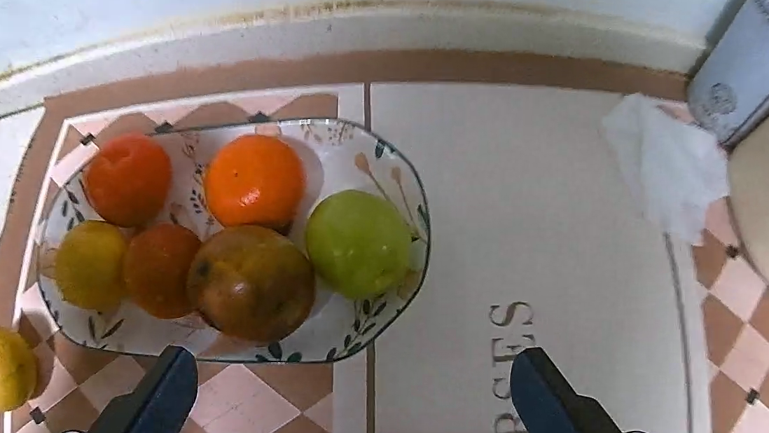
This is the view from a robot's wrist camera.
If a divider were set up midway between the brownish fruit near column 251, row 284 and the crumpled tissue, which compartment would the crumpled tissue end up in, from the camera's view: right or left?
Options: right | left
right
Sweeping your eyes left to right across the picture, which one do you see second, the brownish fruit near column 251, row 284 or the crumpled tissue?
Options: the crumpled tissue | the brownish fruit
the crumpled tissue
